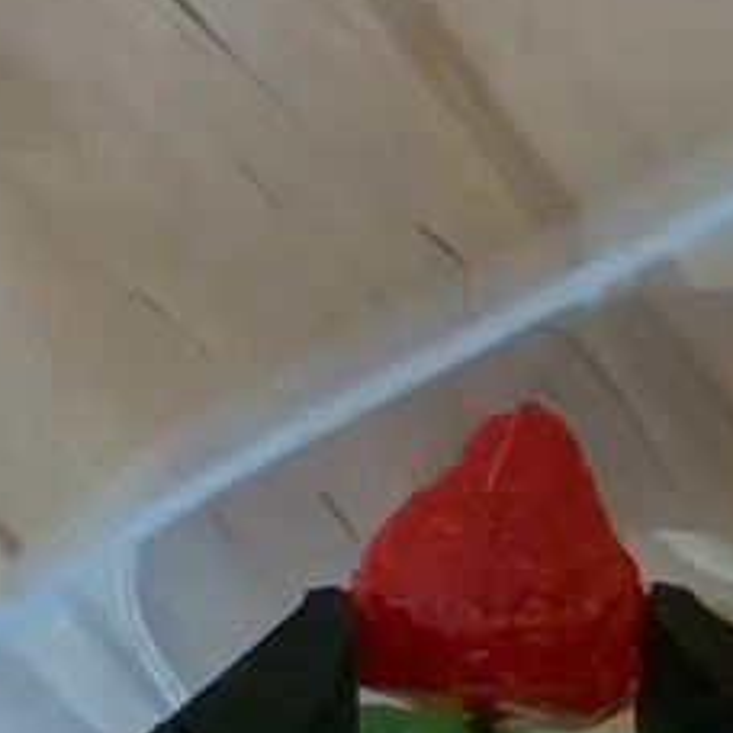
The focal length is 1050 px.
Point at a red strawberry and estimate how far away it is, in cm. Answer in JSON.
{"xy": [499, 602], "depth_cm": 9.5}
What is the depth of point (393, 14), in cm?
11.6
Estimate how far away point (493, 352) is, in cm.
12.8
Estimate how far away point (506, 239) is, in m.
0.124
